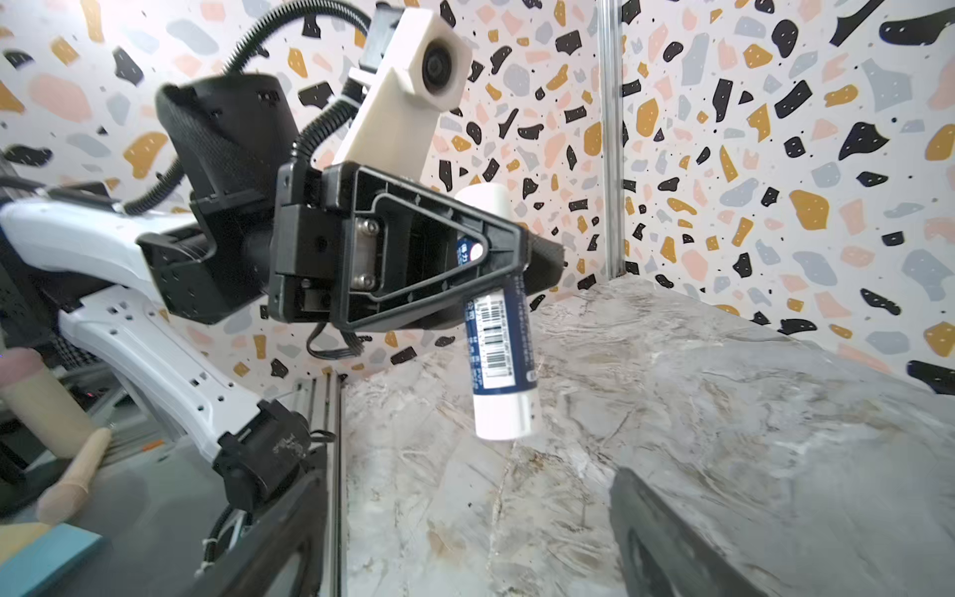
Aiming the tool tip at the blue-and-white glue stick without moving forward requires 0.011 m right and 0.027 m up.
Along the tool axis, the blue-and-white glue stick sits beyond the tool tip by 0.043 m.
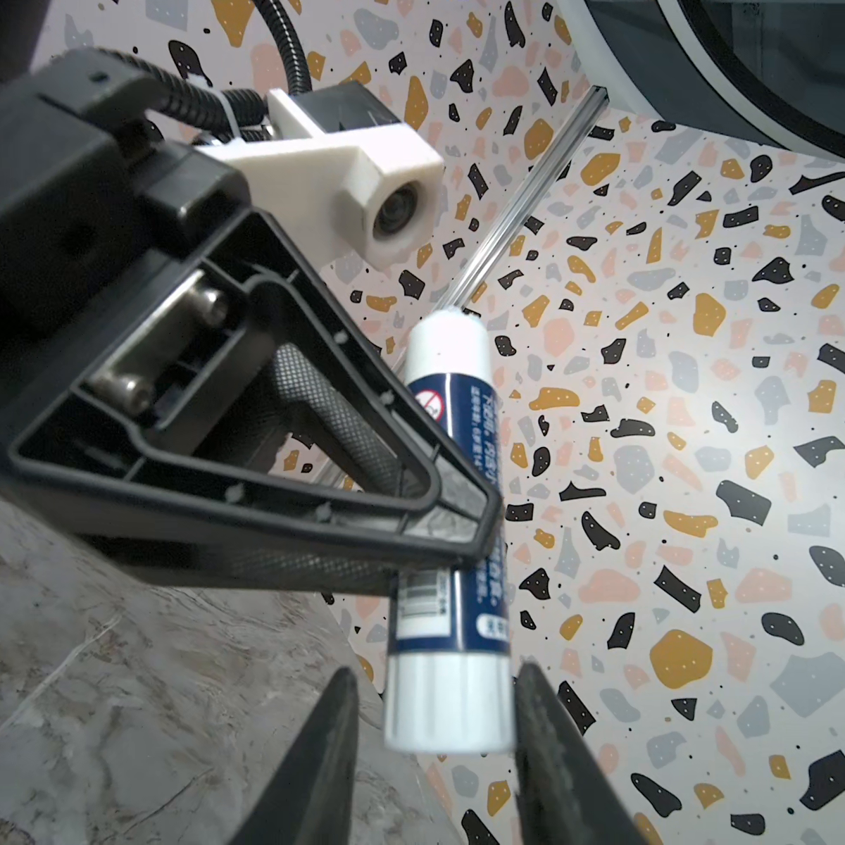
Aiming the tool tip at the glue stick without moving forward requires 0.003 m right and 0.011 m up.
